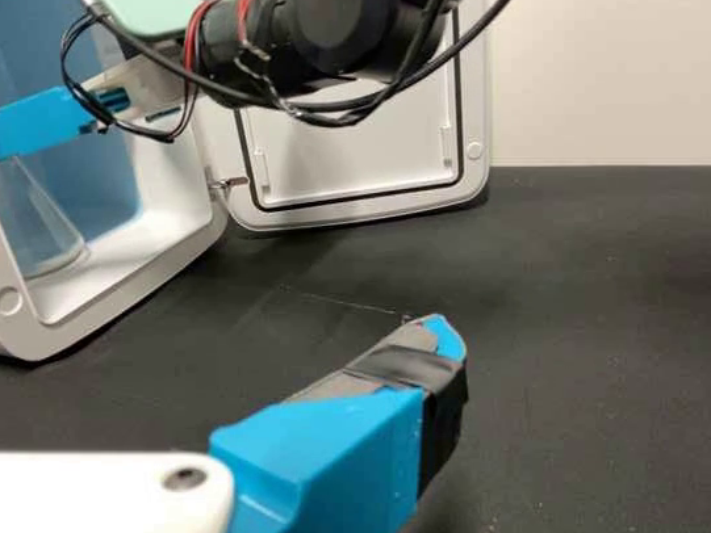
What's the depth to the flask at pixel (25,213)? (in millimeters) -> 521 mm
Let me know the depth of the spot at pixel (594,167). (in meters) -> 0.683 m
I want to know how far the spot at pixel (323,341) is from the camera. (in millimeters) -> 406 mm
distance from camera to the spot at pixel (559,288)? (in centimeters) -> 43.6 cm
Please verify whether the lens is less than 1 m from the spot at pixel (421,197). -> Yep
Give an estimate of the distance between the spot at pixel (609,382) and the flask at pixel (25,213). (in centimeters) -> 48.4 cm
